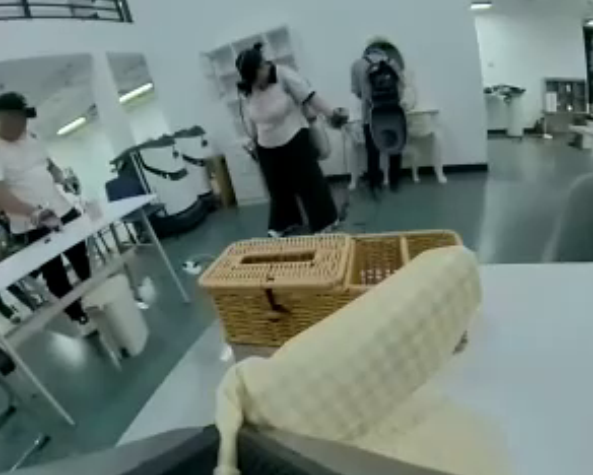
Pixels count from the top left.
[request] i need the depth for the surface at [222, 118]
Options: 196 centimeters | 370 centimeters | 702 centimeters | 103 centimeters
[reply] 370 centimeters
[request] is the camera less than 500 centimeters away from the surface at [163, 204]
Options: No | Yes
[reply] Yes
[request] How far into the scene is the surface at [364, 179], counting from the camera?
Options: 358 centimeters | 232 centimeters
[reply] 358 centimeters
